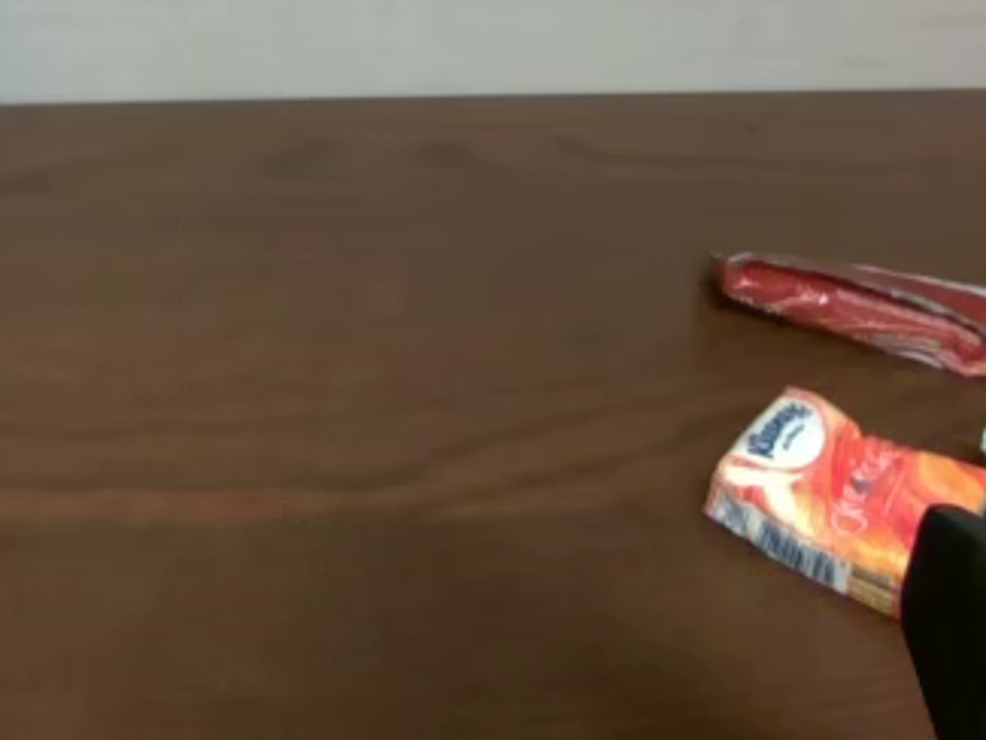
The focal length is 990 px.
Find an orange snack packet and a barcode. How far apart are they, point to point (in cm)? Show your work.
Orange snack packet: pixel (820, 489), depth ~ 30.6 cm
Barcode: pixel (787, 550), depth ~ 30.7 cm
Gap in the image plane ~ 2.2 cm
Depth gap = 30.7 - 30.6 = 0.1 cm
Distance = sqrt(gap in the image plane**2 + depth gap**2) = sqrt(2.2**2 + 0.1**2) = 2.2 cm
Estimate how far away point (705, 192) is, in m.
0.53
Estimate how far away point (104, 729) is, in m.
0.26
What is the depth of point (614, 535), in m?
0.32
